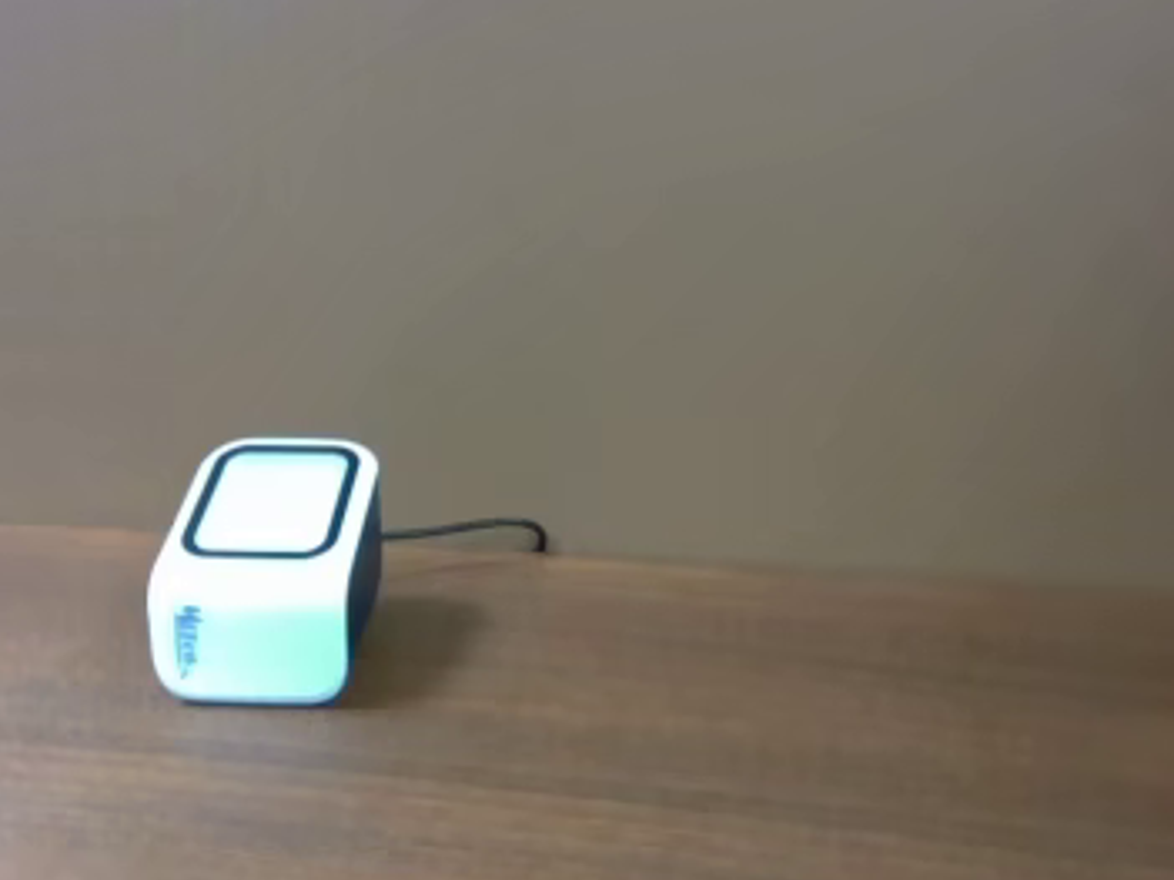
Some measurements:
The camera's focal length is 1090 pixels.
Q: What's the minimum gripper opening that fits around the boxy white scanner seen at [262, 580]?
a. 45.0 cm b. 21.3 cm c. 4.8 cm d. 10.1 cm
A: d
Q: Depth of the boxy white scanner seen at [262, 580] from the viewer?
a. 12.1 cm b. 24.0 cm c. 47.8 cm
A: c
